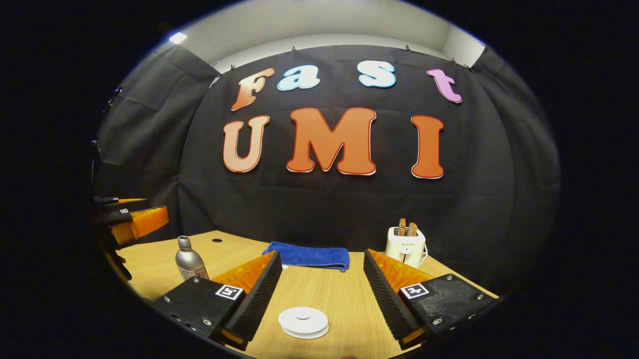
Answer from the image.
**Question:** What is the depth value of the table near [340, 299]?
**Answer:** 12.4 inches

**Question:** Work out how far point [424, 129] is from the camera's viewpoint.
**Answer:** 21.0 inches

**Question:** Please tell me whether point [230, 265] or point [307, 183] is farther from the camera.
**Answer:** point [307, 183]

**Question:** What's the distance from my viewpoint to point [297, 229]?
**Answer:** 26.9 inches

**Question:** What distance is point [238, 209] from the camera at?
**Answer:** 28.8 inches

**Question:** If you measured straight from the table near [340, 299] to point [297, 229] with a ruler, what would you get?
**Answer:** 16.5 inches

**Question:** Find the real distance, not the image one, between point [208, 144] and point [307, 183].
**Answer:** 26.2 inches

